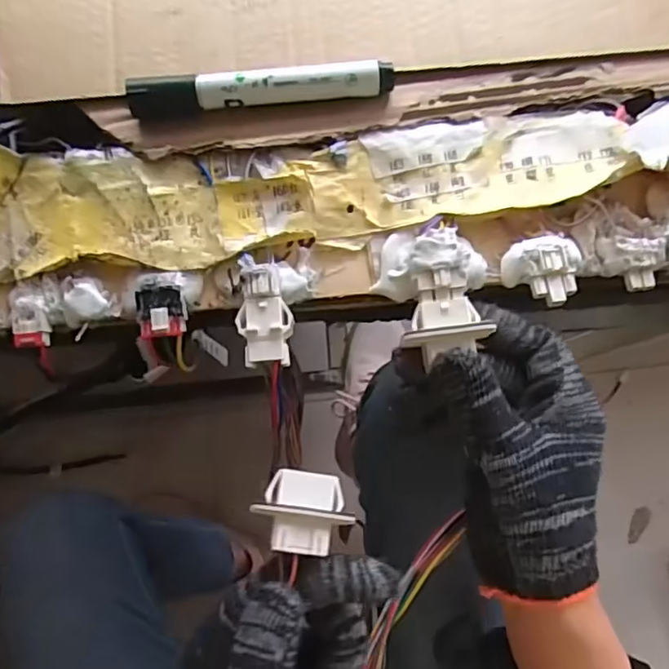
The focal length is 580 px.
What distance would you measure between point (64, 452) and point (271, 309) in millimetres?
914

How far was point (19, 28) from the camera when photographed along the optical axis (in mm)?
308

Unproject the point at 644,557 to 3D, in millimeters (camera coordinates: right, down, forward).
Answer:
(545, 392, 1023)

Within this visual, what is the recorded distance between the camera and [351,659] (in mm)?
242

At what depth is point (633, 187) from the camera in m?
0.301

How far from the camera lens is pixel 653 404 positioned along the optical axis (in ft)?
3.515

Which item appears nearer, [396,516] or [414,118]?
[414,118]

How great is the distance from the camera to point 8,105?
0.995 feet

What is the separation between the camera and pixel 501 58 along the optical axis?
313 mm

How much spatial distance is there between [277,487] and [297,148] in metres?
0.169

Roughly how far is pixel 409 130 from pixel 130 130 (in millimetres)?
143

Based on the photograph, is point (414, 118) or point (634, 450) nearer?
point (414, 118)

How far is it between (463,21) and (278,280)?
0.176m

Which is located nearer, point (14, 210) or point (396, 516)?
point (14, 210)

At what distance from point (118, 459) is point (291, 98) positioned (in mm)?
919

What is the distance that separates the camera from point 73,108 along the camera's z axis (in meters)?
0.303

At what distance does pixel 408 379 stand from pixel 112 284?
0.499 ft

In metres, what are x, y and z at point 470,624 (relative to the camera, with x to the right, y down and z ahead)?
(0.077, 0.165, 0.332)

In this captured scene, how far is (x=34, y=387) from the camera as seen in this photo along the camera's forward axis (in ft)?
3.297

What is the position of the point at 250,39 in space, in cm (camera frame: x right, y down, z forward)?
(-4.5, -15.7, 30.9)

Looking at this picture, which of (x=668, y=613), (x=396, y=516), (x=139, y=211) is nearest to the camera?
(x=139, y=211)

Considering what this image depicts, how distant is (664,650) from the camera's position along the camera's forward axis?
981mm

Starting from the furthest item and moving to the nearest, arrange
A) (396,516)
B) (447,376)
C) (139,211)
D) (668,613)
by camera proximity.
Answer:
(668,613), (396,516), (139,211), (447,376)
